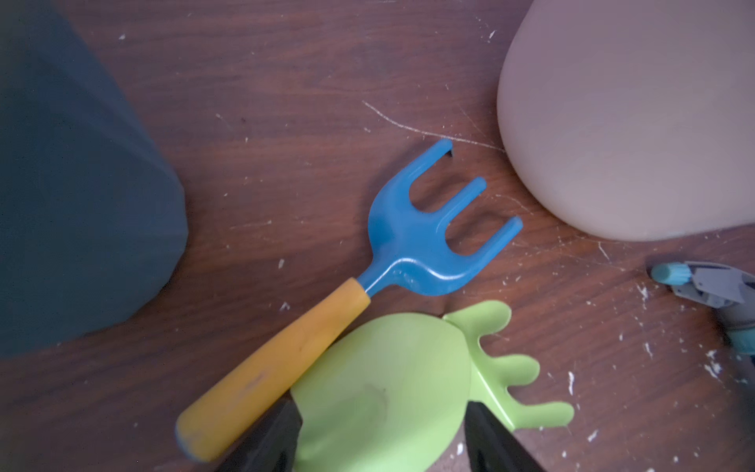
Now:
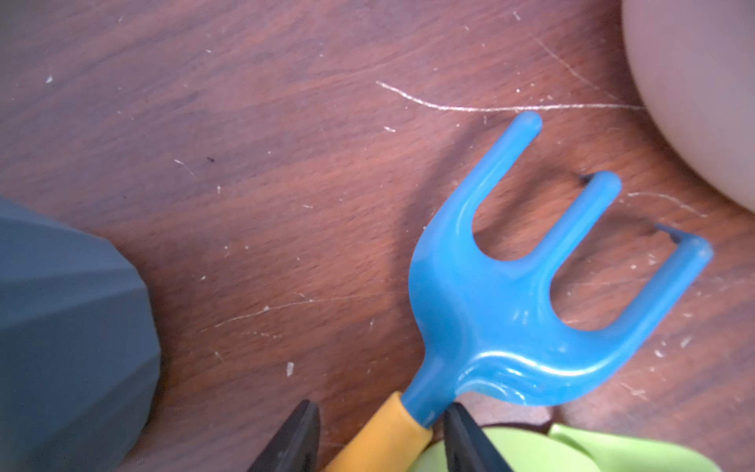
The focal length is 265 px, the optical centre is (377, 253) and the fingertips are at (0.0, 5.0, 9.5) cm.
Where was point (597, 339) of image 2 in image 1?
[464, 259]
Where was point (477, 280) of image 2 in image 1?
[407, 219]
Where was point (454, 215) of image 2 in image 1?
[399, 183]
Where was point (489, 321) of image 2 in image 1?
[410, 242]
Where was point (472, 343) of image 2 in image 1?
[400, 252]
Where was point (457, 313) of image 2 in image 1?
[395, 235]
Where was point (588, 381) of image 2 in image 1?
[457, 282]
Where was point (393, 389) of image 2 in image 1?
[350, 276]
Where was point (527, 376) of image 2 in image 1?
[425, 275]
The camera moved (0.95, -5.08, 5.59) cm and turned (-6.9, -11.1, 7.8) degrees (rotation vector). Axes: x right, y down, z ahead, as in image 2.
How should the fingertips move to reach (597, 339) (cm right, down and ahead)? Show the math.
In image 1: (464, 259)
Lens distortion: small
Corrected for the turn = (464, 259) rotated by (6.9, 11.1, -7.8) degrees = (524, 209)
Shift in y = 209 - 339 = -130 px
Pixels from centre = 209 - 253 = -44 px
Depth = (focal length × move down - pixels from centre × move ahead) / shift = (265 × (-5.08) - (-44) × 5.59) / (-130) = (-1346.2 - (-245.96)) / (-130) = -1100.24 / (-130) = 8.5 cm
Right of the camera ≈ 7.0 cm
Down from the camera ≈ 2.5 cm
Offset = (right, down, depth) - fingertips = (7.0, 2.5, 8.5) - (0.0, 5.0, 9.5) = (7.0, -2.5, -1.0) cm
Between the fingers? no
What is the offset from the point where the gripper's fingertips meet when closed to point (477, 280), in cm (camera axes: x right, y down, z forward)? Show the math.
In image 1: (407, 219)
Lens distortion: small
Corrected for the turn = (407, 219) rotated by (6.9, 11.1, -7.8) degrees = (455, 176)
Shift in y = 176 - 280 = -104 px
Pixels from centre = 176 - 253 = -77 px
Depth = (focal length × move down - pixels from centre × move ahead) / shift = (265 × (-5.08) - (-77) × 5.59) / (-104) = (-1346.2 - (-430.43)) / (-104) = -915.77 / (-104) = 8.8 cm
Right of the camera = (x - centre x) × depth / focal length = (477 - 377) × 8.8 / 265 = 3.3 cm
Down from the camera = (y - centre y) × depth / focal length = (280 - 253) × 8.8 / 265 = 0.9 cm
Offset = (right, down, depth) - fingertips = (3.3, 0.9, 8.8) - (0.0, 5.0, 9.5) = (3.3, -4.1, -0.7) cm
Between the fingers? no
